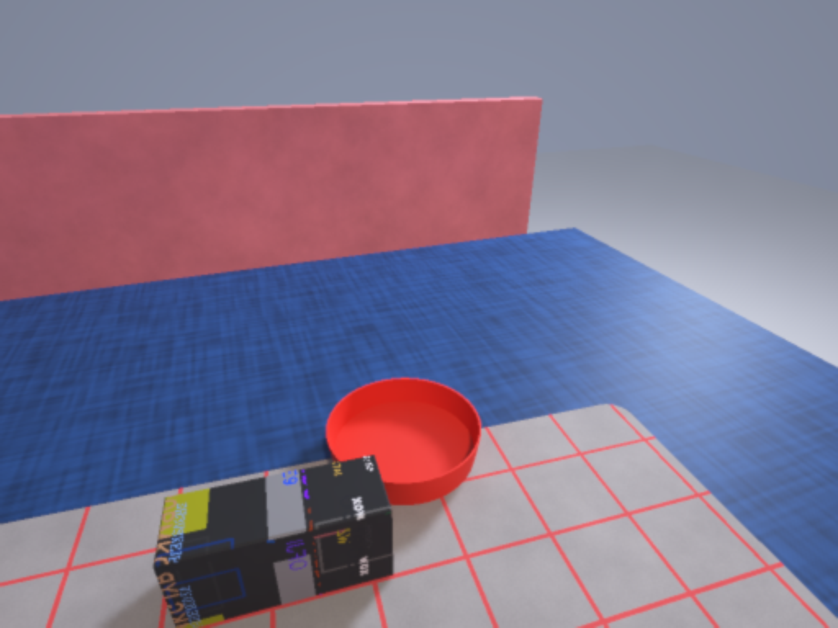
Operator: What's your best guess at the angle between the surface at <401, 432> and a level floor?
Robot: 0 deg
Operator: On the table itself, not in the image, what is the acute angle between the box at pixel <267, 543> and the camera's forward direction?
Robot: 73 deg
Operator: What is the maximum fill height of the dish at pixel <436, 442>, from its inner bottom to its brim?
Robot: 14 mm
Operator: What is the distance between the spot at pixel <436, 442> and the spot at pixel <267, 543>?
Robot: 112 mm
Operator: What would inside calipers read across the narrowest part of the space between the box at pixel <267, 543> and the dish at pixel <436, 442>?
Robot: 5 mm
